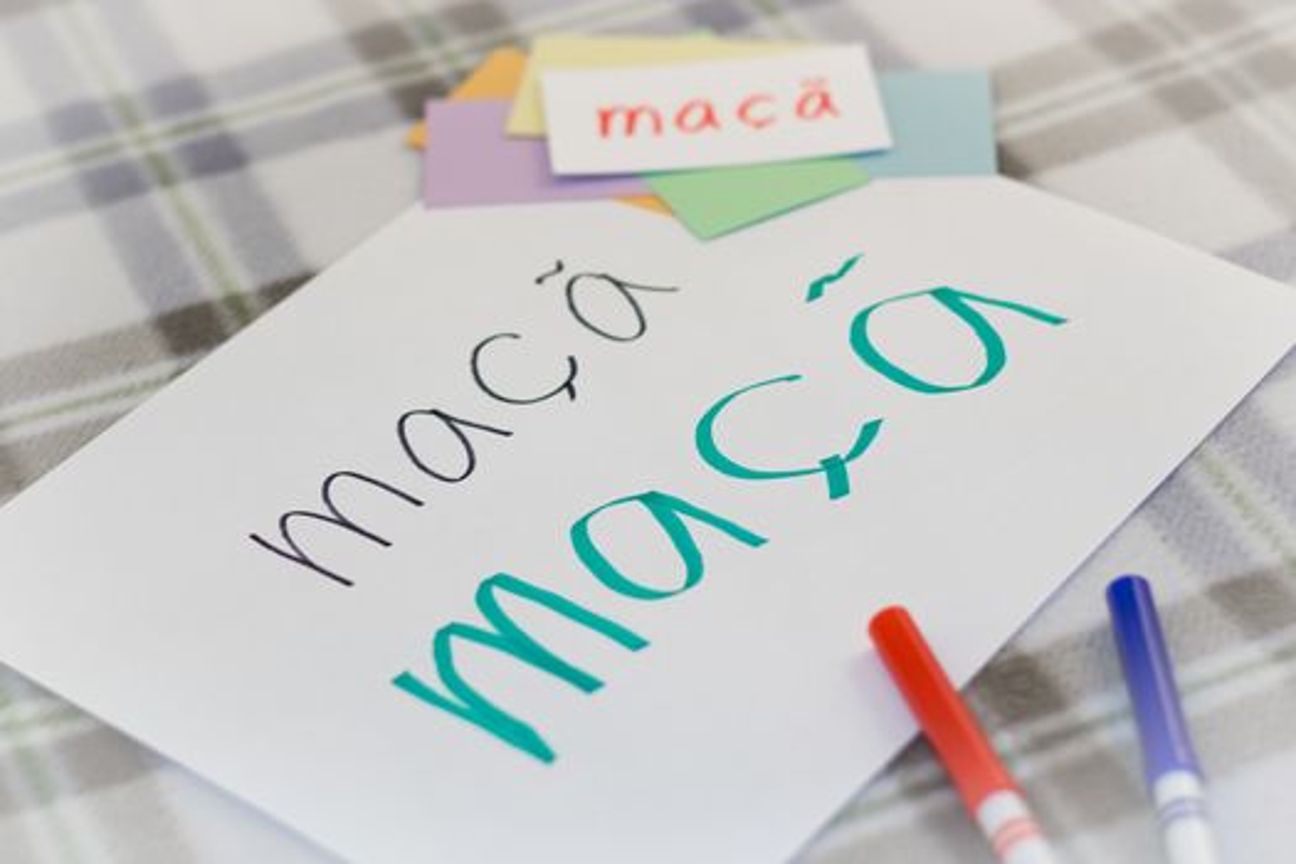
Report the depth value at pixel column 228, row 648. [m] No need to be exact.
about 0.53 m

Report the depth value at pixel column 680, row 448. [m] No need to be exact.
about 0.56 m

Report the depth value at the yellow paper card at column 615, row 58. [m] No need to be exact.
about 0.66 m

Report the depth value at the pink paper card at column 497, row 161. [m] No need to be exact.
about 0.64 m

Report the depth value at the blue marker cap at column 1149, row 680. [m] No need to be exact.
about 0.51 m

